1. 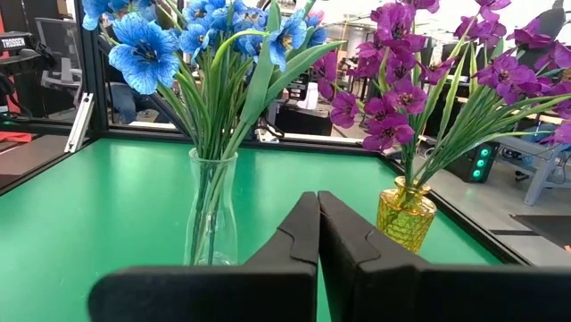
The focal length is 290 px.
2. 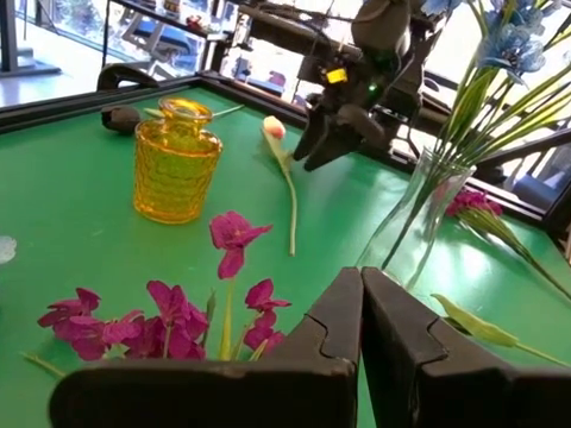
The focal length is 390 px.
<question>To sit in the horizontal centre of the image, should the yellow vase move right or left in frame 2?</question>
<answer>Right</answer>
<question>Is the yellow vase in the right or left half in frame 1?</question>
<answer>Right</answer>
